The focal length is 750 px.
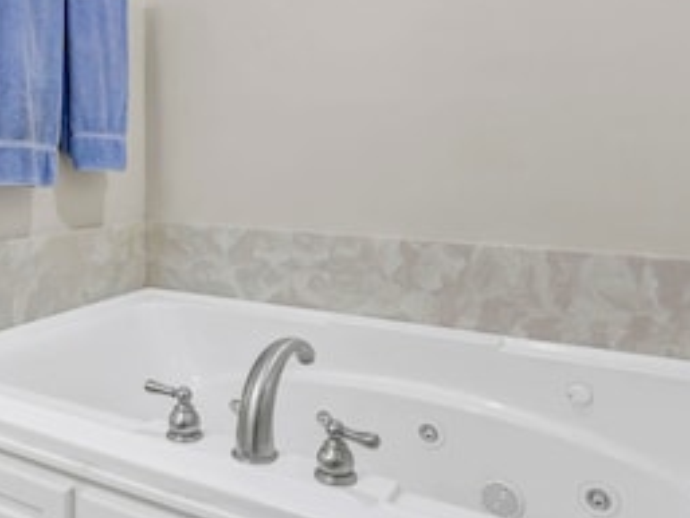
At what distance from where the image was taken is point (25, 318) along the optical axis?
6.72 feet

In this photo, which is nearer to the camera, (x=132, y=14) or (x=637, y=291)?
(x=637, y=291)

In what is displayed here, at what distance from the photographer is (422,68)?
2163 millimetres

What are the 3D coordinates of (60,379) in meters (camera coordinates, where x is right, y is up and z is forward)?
(-0.77, -0.33, 1.98)

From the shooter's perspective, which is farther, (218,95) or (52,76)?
(218,95)

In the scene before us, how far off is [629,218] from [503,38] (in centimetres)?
54

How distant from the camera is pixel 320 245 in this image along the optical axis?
234 centimetres

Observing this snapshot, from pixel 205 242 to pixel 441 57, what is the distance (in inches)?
37.7

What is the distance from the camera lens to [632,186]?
203cm

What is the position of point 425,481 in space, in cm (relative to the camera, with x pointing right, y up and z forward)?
(17, -54, 207)

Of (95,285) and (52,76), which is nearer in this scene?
(52,76)

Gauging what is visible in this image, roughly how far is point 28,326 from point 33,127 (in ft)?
1.82

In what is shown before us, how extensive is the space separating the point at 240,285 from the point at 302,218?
317 mm

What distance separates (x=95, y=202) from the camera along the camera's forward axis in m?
2.33

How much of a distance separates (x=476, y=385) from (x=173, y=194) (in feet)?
3.71

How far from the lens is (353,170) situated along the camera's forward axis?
2.28 m

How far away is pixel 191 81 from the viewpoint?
2457 millimetres

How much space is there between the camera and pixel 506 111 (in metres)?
2.10

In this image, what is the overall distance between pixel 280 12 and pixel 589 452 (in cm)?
143

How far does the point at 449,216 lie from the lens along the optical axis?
2.20 m

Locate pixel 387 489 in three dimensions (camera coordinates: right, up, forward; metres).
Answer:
(0.05, -0.34, 1.26)
